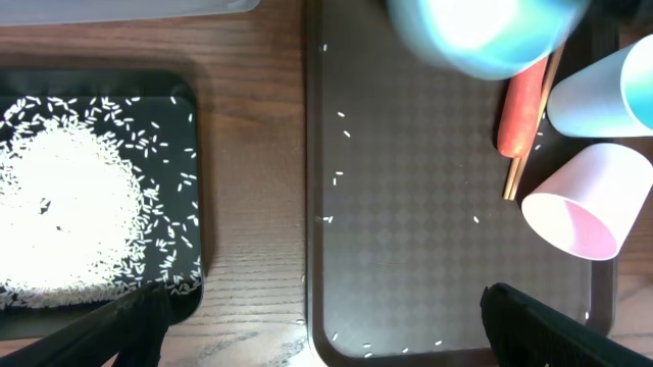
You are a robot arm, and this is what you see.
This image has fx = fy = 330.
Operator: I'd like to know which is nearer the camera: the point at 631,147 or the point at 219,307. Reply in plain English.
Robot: The point at 219,307 sits closer.
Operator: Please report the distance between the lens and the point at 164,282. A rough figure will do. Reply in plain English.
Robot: Looks like 271 millimeters.
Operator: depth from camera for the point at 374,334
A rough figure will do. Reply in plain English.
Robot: About 298 millimeters.
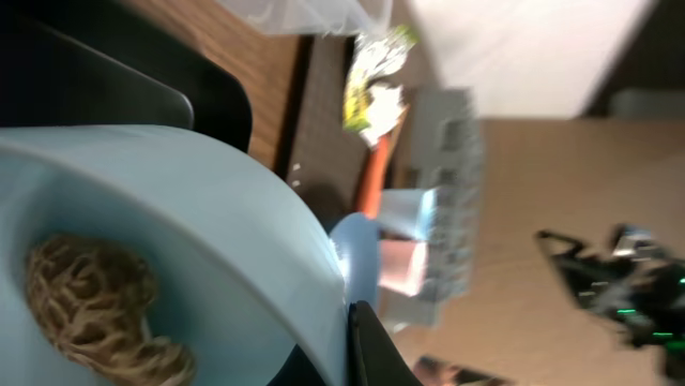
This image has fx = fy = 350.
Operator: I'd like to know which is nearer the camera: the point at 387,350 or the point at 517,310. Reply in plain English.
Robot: The point at 387,350 sits closer.
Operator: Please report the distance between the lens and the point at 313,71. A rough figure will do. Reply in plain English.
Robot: Looks like 343 millimeters.
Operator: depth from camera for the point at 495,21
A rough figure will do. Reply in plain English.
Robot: About 637 millimeters.
